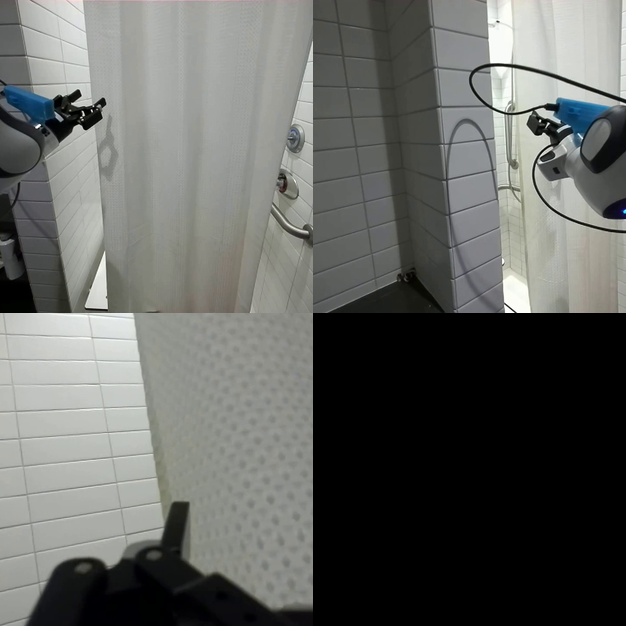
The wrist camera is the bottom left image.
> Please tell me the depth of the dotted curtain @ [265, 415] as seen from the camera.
18.5 centimeters
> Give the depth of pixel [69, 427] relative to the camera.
121.3 centimeters
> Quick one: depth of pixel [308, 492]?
17.4 centimeters
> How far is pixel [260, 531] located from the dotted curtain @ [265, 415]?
5.7 centimeters
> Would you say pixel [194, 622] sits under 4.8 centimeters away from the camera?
No
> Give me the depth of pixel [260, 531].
17.2 centimeters
